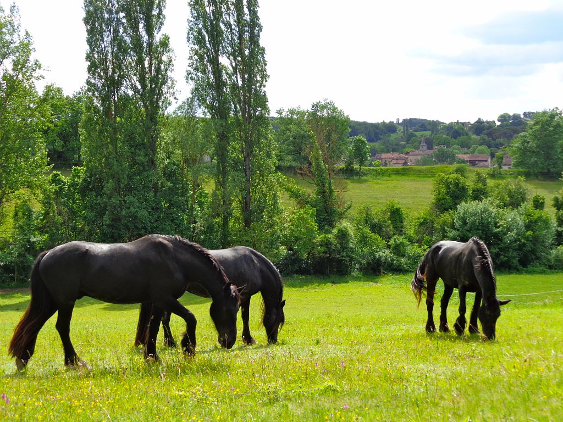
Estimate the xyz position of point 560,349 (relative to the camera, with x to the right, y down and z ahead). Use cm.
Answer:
(466, 232, 695)

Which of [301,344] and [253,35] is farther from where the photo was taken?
[253,35]

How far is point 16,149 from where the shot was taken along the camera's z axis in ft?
93.7

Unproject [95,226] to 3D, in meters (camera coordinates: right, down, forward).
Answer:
(-13.76, 1.12, 30.77)

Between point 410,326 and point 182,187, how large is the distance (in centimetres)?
2380

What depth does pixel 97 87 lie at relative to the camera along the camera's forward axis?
3077 cm

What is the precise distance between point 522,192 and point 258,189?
112 feet

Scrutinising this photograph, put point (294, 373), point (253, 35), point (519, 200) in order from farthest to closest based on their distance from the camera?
point (519, 200) → point (253, 35) → point (294, 373)

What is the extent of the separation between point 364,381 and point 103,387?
11.9 ft

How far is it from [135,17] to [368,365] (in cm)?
3262

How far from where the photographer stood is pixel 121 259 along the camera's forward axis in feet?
26.0

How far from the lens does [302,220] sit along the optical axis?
3656cm

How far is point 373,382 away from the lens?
5.58m

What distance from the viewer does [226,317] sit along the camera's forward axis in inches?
341

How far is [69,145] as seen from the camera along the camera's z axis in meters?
58.6

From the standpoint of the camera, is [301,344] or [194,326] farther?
[301,344]

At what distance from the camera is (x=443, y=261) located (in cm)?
1117

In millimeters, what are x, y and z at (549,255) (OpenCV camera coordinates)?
(23960, 4006, 37188)

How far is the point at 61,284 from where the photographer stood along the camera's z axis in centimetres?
760

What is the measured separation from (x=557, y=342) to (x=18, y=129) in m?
32.5

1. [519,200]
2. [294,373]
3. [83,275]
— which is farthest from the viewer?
[519,200]

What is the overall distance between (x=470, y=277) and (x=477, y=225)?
2993 cm

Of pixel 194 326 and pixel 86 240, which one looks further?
pixel 86 240
